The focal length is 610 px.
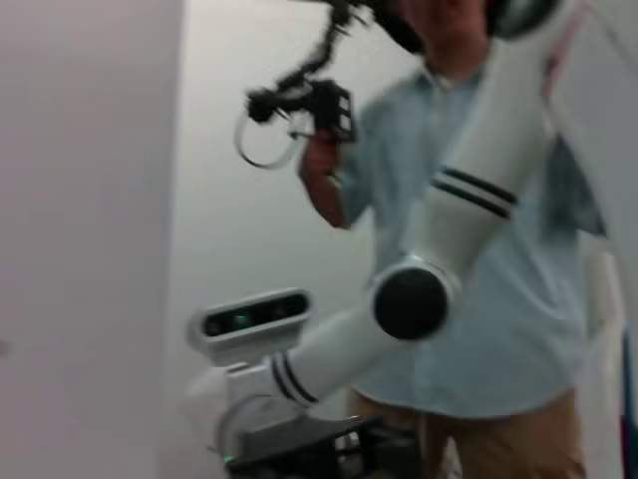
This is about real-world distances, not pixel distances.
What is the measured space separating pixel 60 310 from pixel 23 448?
17.4 centimetres

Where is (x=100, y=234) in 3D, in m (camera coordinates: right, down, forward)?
(-0.281, -0.011, 0.809)

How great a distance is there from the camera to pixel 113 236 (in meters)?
0.814

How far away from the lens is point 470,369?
2.989 ft

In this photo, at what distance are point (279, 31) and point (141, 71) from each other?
4.018 ft

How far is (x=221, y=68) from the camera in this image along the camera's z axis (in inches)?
74.90

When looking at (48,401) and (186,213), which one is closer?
(48,401)

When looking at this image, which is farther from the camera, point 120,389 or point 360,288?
point 360,288

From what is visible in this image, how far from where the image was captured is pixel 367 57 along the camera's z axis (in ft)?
6.477

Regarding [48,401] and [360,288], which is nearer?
[48,401]

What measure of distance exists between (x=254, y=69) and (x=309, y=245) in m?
0.588

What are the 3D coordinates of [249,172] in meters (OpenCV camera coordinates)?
(-0.197, -0.221, 1.910)

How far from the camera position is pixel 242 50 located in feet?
6.325

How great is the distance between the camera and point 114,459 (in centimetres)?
79.2

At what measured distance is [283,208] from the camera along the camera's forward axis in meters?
1.931

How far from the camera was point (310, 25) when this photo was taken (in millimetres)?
2006

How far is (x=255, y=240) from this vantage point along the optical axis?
189.7cm

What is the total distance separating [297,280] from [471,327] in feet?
3.493

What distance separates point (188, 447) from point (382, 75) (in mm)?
1299

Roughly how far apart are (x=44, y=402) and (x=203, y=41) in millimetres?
1395

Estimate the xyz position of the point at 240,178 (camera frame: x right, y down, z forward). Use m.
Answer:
(-0.224, -0.201, 1.899)
